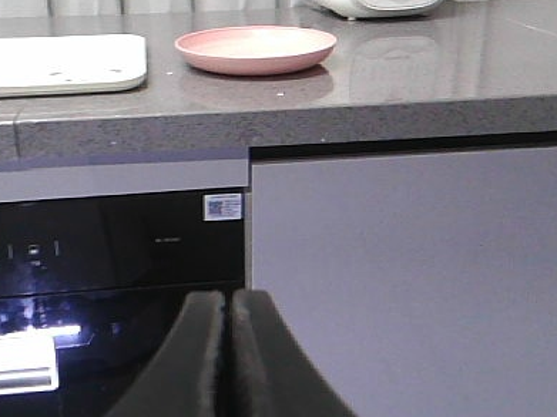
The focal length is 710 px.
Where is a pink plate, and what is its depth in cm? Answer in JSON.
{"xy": [218, 43], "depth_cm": 93.1}
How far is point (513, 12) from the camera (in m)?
1.169
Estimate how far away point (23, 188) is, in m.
0.744
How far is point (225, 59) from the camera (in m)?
0.784
